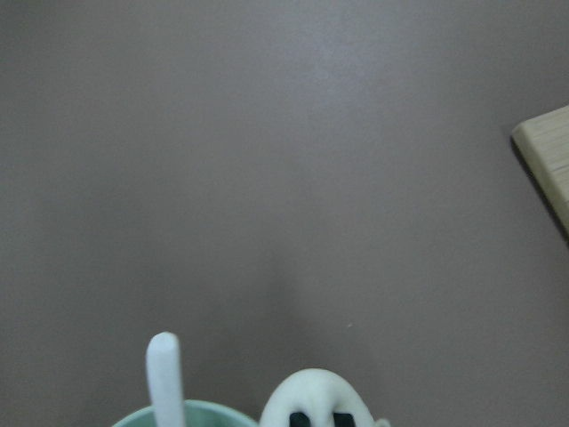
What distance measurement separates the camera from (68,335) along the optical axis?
0.963ft

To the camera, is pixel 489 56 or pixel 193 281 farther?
pixel 489 56

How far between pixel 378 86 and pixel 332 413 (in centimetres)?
24.5

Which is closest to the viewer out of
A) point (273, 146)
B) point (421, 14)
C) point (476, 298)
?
point (476, 298)

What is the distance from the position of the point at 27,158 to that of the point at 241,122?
0.583 ft

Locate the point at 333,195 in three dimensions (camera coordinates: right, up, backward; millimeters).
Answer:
(36, 13, -305)

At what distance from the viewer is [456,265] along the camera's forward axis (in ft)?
0.935

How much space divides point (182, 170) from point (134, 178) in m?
0.038

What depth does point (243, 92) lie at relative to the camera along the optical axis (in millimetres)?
334

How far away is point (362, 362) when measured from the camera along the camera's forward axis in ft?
0.897

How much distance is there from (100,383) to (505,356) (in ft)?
0.895

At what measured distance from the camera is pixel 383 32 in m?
0.338

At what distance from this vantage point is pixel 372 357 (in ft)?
0.898

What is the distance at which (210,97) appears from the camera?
0.335m

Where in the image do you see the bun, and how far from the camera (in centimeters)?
(320, 395), 17.7 centimeters

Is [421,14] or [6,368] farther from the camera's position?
[421,14]

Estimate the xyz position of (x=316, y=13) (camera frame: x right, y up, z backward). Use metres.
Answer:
(0.026, 0.168, -0.349)

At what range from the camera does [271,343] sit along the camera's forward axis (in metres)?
0.281
